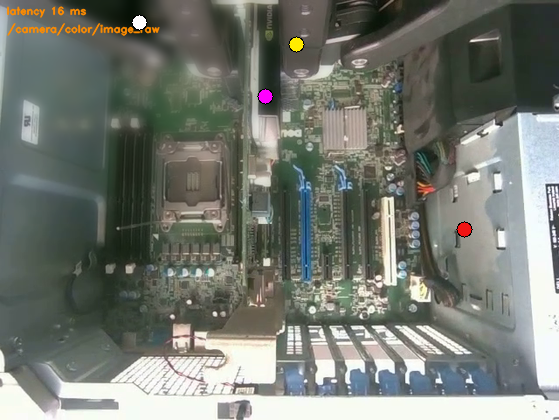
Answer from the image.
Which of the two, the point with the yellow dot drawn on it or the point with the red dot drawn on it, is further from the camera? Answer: the point with the red dot drawn on it
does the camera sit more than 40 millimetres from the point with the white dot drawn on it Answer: yes
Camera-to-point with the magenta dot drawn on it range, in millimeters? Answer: around 122 millimetres
